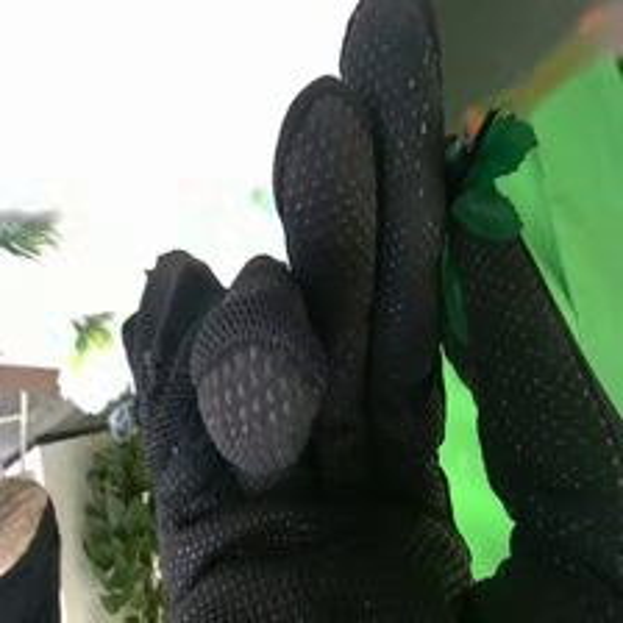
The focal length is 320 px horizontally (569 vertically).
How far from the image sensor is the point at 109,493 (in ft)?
8.167

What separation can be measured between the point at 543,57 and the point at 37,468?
316.6 centimetres

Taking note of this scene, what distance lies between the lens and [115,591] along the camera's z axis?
2498mm

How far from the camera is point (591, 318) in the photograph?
1.185 m

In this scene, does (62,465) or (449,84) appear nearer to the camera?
(449,84)

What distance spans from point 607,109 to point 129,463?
323.6 centimetres

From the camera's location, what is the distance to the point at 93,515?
8.445 ft

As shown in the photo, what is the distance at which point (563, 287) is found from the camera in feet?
3.958

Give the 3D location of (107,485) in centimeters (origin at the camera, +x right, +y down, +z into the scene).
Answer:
(-167.1, 79.8, 251.0)

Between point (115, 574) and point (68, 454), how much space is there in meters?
0.675

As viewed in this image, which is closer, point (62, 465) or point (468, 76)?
point (468, 76)

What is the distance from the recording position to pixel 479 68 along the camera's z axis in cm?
31.3

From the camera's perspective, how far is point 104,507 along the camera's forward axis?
2.572 m

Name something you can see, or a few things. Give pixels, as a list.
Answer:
- whitish blossom (93,374)

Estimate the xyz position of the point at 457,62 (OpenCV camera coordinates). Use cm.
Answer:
(12.8, -12.5, 28.0)

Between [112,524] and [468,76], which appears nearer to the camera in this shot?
[468,76]

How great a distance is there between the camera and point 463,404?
127.3cm

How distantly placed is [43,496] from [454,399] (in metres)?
1.992
